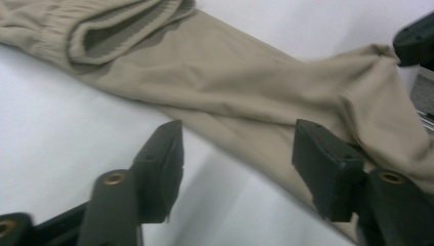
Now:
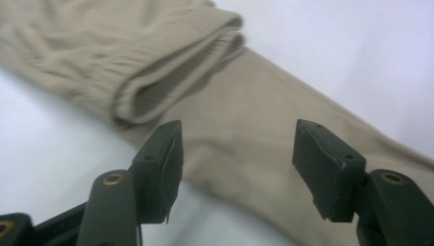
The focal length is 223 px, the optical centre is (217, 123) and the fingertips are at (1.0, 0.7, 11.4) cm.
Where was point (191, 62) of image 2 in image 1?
[144, 18]
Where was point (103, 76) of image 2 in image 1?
[56, 22]
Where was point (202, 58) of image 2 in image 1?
[154, 16]
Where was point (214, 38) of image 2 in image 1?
out of view
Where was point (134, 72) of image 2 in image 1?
[84, 16]
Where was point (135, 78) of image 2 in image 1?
[86, 22]
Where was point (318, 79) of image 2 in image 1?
[266, 34]
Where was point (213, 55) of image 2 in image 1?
[165, 13]
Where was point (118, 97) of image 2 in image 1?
[70, 38]
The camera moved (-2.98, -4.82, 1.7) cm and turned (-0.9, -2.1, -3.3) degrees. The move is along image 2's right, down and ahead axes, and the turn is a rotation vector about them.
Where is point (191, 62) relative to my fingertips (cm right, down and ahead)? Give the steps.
Match in image 1: (144, 18)
Lens distortion: small
Without the rotation = (144, 18) rotated by (0.9, 2.1, 3.3) degrees = (159, 11)
Parallax in y = 11 - 62 = -51 px
Pixels from centre = 11 - 123 = -112 px
Depth = (focal length · move down - pixels from centre · move ahead) / parallax = (223 · (-4.82) - (-112) · 1.7) / (-51) = (-1074.86 - (-190.4)) / (-51) = -884.46 / (-51) = 17.3 cm
Right of the camera = (x - centre x) · depth / focal length = (191 - 217) · 17.3 / 223 = -2.0 cm
Down from the camera = (y - centre y) · depth / focal length = (62 - 123) · 17.3 / 223 = -4.7 cm
From the fingertips = (right, down, depth) - fingertips = (-2.0, -4.7, 17.3) - (1.0, 0.7, 11.4) = (-3.0, -5.4, 5.9) cm
If I closed now, would that point be between the fingertips? no
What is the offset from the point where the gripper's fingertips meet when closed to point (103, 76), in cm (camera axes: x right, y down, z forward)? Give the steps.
Match in image 1: (56, 22)
Lens distortion: small
Without the rotation = (56, 22) rotated by (0.9, 2.1, 3.3) degrees = (73, 12)
Parallax in y = 12 - 76 = -64 px
Pixels from centre = 12 - 123 = -111 px
Depth = (focal length · move down - pixels from centre · move ahead) / parallax = (223 · (-4.82) - (-111) · 1.7) / (-64) = (-1074.86 - (-188.7)) / (-64) = -886.16 / (-64) = 13.8 cm
Right of the camera = (x - centre x) · depth / focal length = (103 - 217) · 13.8 / 223 = -7.1 cm
Down from the camera = (y - centre y) · depth / focal length = (76 - 123) · 13.8 / 223 = -2.9 cm
From the fingertips = (right, down, depth) - fingertips = (-7.1, -2.9, 13.8) - (1.0, 0.7, 11.4) = (-8.1, -3.6, 2.4) cm
If I closed now, would that point be between the fingertips? no
